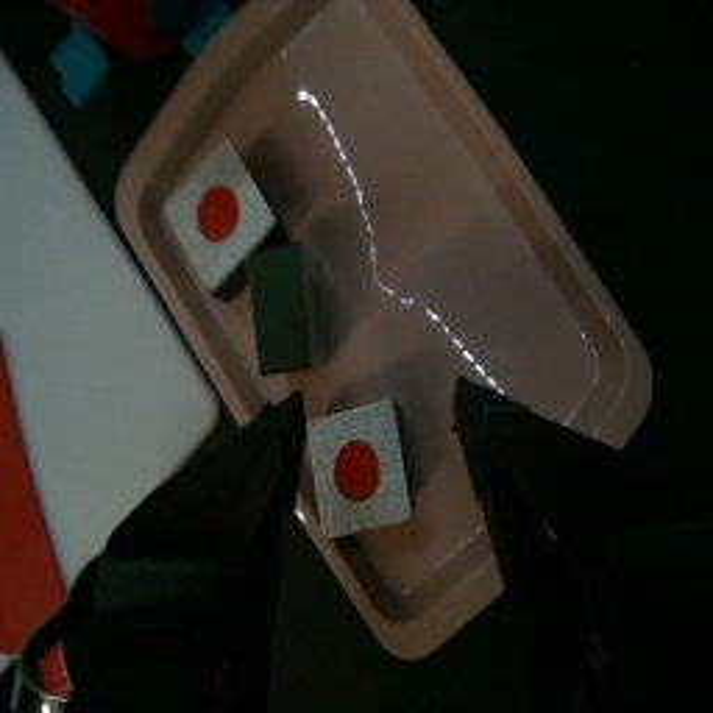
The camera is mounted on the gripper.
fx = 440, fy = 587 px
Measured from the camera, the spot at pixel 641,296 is 8.1 inches away.
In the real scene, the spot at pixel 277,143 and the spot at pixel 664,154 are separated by 7.5 inches, point to point.
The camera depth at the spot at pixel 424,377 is 8.4 inches.
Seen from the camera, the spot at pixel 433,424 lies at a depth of 8.3 inches.
